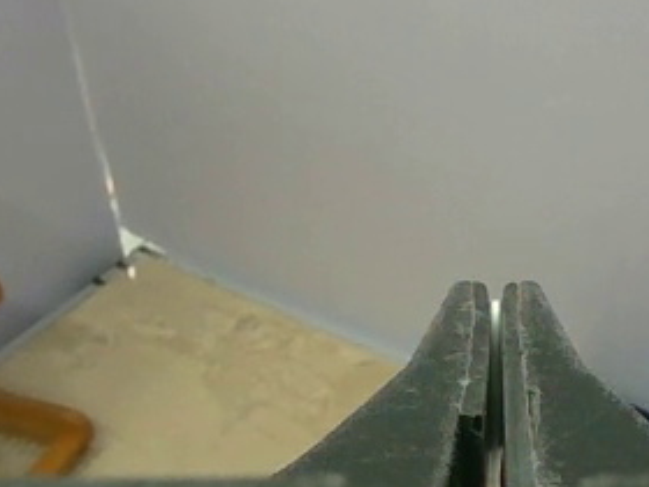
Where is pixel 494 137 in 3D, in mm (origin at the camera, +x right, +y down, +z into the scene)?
(120, -73, 692)

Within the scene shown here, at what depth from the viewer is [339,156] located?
80.3 centimetres

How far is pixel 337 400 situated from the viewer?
85.9 centimetres

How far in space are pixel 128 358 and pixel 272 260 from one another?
148 millimetres

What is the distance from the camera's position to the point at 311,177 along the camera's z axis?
2.753 feet

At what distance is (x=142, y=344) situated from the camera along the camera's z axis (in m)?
0.94

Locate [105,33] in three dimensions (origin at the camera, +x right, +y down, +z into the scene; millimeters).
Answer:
(-184, -182, 909)

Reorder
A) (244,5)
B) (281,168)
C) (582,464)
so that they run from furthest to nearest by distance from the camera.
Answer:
(281,168)
(244,5)
(582,464)

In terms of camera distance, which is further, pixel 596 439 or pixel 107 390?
pixel 107 390

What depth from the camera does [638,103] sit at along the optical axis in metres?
0.60

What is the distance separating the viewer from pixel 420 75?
2.310 ft

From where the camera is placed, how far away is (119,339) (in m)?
0.95

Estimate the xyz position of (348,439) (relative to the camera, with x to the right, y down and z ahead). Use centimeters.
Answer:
(0.2, 1.7, 9.0)

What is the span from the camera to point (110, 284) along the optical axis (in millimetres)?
1009

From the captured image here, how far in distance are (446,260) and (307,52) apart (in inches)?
7.59

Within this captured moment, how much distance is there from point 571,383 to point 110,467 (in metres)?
0.77

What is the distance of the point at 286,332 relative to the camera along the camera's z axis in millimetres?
930

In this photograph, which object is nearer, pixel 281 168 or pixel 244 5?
pixel 244 5

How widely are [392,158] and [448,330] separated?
2.145ft

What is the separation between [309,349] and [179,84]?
25.4cm

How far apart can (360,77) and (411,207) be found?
4.35 inches

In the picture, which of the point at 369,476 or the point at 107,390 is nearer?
the point at 369,476

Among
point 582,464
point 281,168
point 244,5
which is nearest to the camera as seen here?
point 582,464
